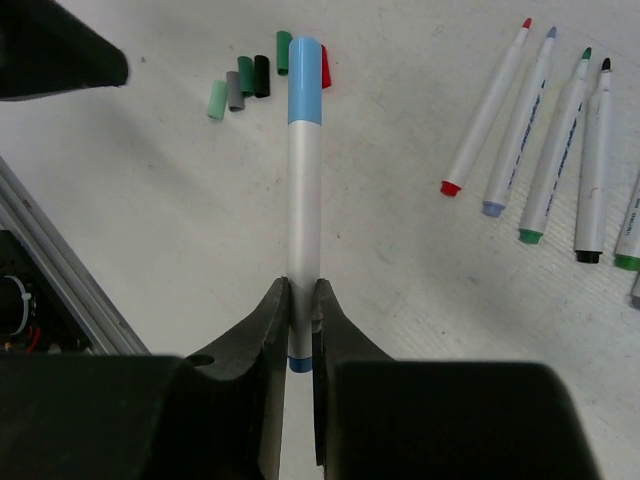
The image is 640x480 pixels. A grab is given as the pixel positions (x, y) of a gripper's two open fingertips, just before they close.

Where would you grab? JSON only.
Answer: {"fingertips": [[233, 54], [246, 121]]}

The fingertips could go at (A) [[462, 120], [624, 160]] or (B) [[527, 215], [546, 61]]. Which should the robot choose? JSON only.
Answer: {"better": "A", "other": "too_narrow"}

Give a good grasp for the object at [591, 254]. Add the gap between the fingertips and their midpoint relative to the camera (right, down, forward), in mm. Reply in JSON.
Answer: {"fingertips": [[465, 112], [625, 159]], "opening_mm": 90, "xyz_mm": [128, -66, 227]}

